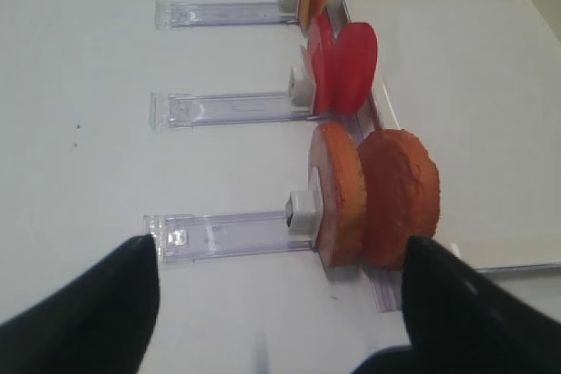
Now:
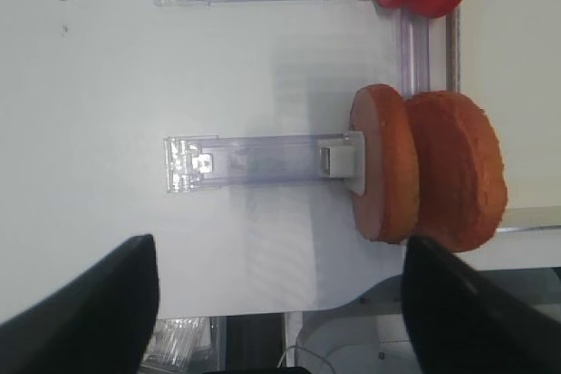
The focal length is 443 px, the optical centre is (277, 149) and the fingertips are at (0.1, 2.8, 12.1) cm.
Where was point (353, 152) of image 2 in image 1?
[312, 194]
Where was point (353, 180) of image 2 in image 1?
[313, 220]
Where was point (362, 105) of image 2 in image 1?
[315, 144]
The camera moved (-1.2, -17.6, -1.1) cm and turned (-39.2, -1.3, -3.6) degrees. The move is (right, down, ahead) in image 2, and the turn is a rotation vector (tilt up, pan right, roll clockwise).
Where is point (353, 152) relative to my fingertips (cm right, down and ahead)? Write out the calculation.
Same point in image 1: (312, 194)
Lens distortion: small
Without the rotation = (312, 194) rotated by (39.2, 1.3, 3.6) degrees = (338, -140)
Disparity in y = -140 - 152 = -292 px
Pixels from centre = -140 - 149 = -289 px
Depth = (focal length * move down - pixels from centre * move ahead) / disparity = (443 * (-17.6) - (-289) * (-1.1)) / (-292) = (-7796.8 - 317.9) / (-292) = -8114.7 / (-292) = 27.8 cm
Right of the camera = (x - centre x) * depth / focal length = (353 - 277) * 27.8 / 443 = 4.8 cm
Down from the camera = (y - centre y) * depth / focal length = (152 - 149) * 27.8 / 443 = 0.2 cm
From the fingertips = (right, down, depth) - fingertips = (4.8, 0.2, 27.8) - (0.1, 2.8, 12.1) = (4.7, -2.6, 15.7) cm
Would the fingertips close on that exact spot? no
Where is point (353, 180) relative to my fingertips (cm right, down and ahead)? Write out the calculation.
Same point in image 1: (313, 220)
Lens distortion: small
Without the rotation = (313, 220) rotated by (39.2, 1.3, 3.6) degrees = (335, -105)
Disparity in y = -105 - 180 = -285 px
Pixels from centre = -105 - 149 = -254 px
Depth = (focal length * move down - pixels from centre * move ahead) / disparity = (443 * (-17.6) - (-254) * (-1.1)) / (-285) = (-7796.8 - 279.4) / (-285) = -8076.2 / (-285) = 28.3 cm
Right of the camera = (x - centre x) * depth / focal length = (353 - 277) * 28.3 / 443 = 4.9 cm
Down from the camera = (y - centre y) * depth / focal length = (180 - 149) * 28.3 / 443 = 2.0 cm
From the fingertips = (right, down, depth) - fingertips = (4.9, 2.0, 28.3) - (0.1, 2.8, 12.1) = (4.8, -0.8, 16.2) cm
Would the fingertips close on that exact spot? no
